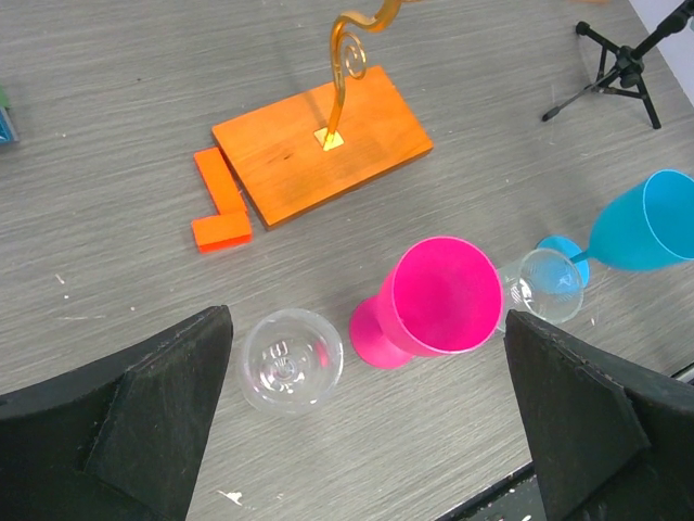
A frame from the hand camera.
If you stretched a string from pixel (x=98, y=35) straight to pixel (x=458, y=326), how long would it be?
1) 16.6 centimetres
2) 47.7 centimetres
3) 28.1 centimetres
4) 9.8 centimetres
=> 2) 47.7 centimetres
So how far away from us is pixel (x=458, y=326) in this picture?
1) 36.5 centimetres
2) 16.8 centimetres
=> 1) 36.5 centimetres
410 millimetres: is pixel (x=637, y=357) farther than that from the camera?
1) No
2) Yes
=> 2) Yes
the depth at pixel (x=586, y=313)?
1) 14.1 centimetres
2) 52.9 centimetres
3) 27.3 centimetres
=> 2) 52.9 centimetres
